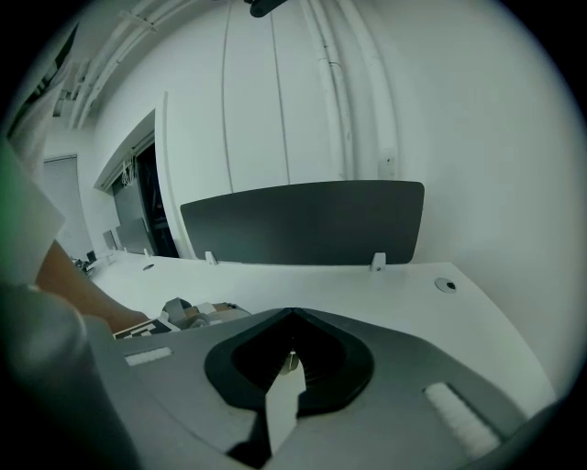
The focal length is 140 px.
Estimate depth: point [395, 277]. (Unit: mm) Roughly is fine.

316 millimeters

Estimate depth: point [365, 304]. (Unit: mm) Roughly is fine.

268 millimeters

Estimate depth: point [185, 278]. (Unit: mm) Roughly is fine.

422 millimeters

